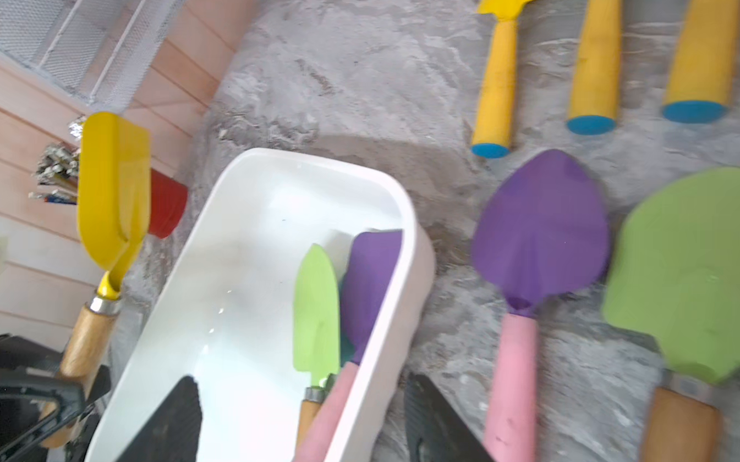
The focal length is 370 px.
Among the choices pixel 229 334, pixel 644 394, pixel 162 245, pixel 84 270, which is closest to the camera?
pixel 644 394

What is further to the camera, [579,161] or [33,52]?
[33,52]

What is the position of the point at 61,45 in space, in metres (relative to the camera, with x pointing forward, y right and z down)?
(0.406, -0.409, -0.229)

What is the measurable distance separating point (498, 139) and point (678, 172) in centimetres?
9.5

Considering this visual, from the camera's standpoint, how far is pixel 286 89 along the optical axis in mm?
494

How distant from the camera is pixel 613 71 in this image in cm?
25.2

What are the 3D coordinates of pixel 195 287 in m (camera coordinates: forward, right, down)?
(0.363, -0.181, 0.054)

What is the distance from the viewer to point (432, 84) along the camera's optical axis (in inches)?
13.88

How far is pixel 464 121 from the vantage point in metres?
0.32

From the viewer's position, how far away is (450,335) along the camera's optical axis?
274 millimetres

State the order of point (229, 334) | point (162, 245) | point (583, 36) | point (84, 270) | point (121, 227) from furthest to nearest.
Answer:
point (84, 270)
point (162, 245)
point (229, 334)
point (583, 36)
point (121, 227)

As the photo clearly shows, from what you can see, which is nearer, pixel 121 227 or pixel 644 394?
pixel 121 227

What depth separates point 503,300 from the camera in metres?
0.27

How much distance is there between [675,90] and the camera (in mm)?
229

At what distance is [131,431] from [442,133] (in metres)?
0.39

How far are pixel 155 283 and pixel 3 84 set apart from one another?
35.4 cm

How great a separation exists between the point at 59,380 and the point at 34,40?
0.45m

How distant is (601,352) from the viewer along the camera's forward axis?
233 mm

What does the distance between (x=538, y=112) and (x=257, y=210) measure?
0.904 feet

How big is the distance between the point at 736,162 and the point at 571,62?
11.0cm

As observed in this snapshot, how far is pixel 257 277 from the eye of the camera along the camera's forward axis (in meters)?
0.39

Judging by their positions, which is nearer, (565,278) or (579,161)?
(565,278)

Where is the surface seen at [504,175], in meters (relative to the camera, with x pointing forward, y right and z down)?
(0.290, 0.096, -0.040)
